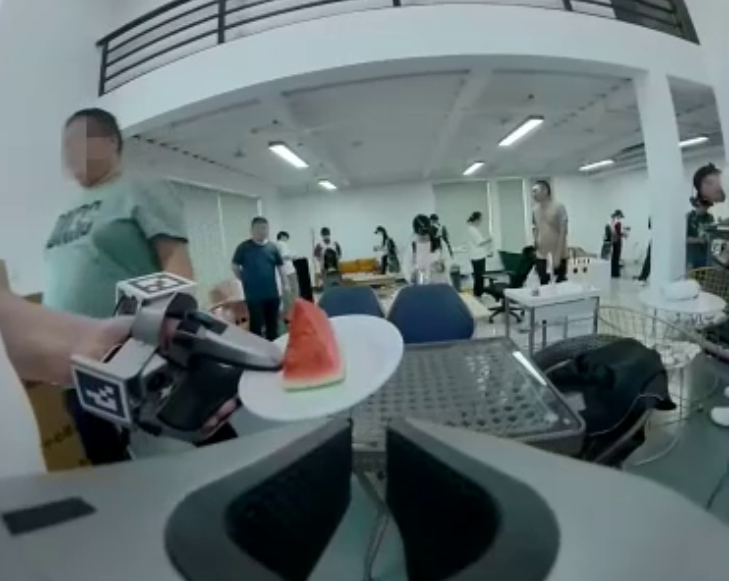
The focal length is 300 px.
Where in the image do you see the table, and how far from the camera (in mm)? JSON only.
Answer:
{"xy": [472, 385], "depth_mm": 831}

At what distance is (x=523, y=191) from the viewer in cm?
532.9

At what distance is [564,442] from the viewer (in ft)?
1.745

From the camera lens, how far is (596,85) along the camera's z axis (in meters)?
2.304

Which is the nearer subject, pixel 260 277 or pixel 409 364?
pixel 409 364

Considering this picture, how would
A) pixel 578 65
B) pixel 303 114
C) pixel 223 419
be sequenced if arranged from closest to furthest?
pixel 223 419 → pixel 578 65 → pixel 303 114

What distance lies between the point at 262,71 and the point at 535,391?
2553 millimetres

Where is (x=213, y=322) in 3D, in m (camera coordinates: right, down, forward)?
(-0.146, 0.032, 0.270)

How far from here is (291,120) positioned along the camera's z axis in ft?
9.953

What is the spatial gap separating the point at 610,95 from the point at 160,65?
4.855m

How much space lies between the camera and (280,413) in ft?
0.724

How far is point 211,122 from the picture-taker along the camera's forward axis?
287.4cm

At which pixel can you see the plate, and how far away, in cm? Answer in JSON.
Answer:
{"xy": [370, 352], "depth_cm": 26.9}

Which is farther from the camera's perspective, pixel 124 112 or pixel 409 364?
pixel 124 112

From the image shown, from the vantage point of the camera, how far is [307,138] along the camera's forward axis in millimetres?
3799

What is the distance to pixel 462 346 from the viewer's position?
110.1cm

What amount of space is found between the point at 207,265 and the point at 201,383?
5006mm

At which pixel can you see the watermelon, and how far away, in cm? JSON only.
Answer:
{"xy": [313, 342], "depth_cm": 24.9}

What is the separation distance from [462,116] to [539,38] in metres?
1.764

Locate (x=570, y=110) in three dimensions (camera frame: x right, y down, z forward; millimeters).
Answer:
(2706, -2354, 3038)
